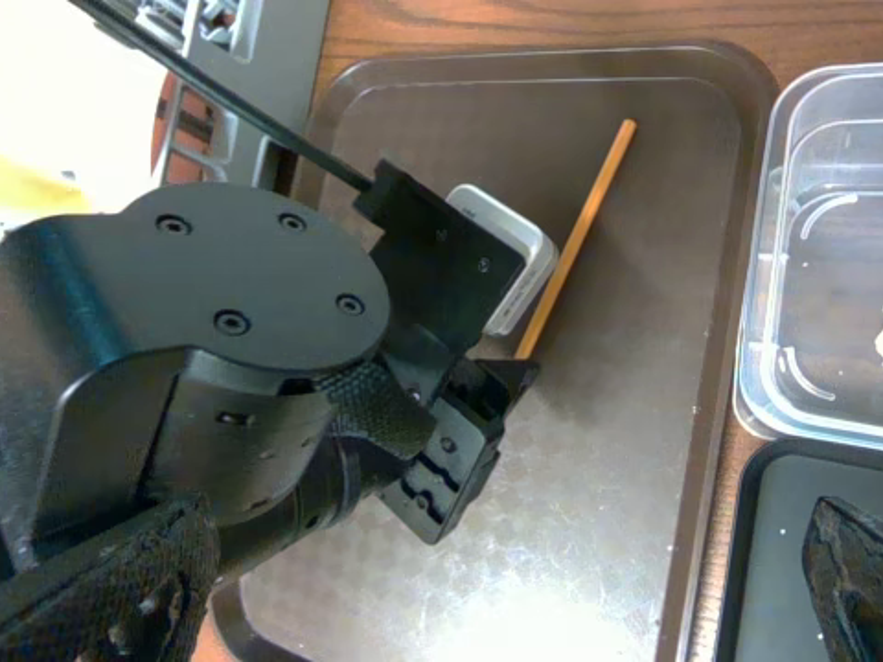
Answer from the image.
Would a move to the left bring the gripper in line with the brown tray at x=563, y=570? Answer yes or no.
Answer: No
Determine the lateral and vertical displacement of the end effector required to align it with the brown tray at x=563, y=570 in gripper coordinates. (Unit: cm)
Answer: Right 3.1 cm, then down 17.6 cm
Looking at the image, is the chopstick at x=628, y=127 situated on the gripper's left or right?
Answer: Right
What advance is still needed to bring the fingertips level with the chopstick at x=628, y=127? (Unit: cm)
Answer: 28.2 cm
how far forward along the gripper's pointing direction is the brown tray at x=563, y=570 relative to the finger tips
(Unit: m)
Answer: 0.162 m
